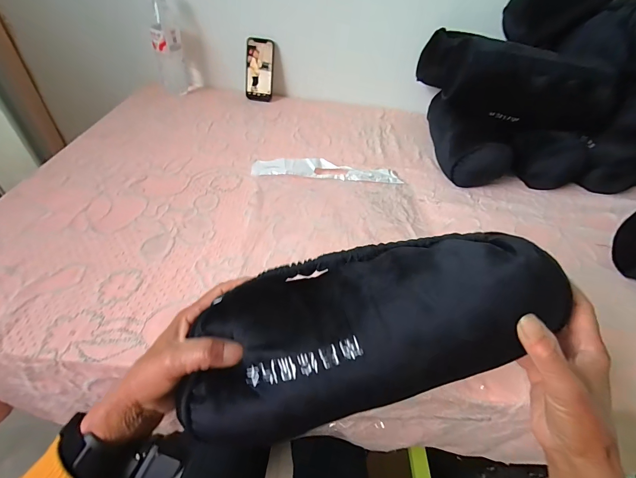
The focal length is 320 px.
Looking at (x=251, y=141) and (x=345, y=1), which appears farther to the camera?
(x=345, y=1)

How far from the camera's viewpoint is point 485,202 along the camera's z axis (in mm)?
629

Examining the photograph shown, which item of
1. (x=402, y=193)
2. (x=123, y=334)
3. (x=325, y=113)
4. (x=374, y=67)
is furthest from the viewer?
(x=374, y=67)

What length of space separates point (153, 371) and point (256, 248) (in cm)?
25.8

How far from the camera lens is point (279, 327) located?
0.238 meters

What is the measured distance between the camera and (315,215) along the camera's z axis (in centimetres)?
54.8

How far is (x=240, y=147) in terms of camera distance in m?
0.692

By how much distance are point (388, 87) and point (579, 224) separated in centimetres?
66.9

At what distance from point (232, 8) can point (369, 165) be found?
558 mm

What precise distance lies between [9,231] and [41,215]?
0.043 metres

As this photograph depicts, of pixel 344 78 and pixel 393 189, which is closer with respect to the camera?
pixel 393 189

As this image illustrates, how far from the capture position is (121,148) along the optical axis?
2.154 ft

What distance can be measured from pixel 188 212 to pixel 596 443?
546 millimetres

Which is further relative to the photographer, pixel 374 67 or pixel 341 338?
pixel 374 67

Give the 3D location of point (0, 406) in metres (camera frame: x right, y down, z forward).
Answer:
(-0.511, 0.270, 0.510)

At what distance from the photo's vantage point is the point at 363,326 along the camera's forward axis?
0.737ft

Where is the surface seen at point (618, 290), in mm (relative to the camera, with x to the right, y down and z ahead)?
(459, 79, 484)

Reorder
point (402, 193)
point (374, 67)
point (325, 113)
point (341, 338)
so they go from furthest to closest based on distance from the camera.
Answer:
point (374, 67) → point (325, 113) → point (402, 193) → point (341, 338)

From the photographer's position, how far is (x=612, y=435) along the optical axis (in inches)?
8.60

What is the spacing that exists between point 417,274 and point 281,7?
3.021 feet

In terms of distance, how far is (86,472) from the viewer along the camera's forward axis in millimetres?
250

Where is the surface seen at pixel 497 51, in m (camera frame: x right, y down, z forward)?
(0.319, -0.332, 0.561)

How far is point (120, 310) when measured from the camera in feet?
1.306
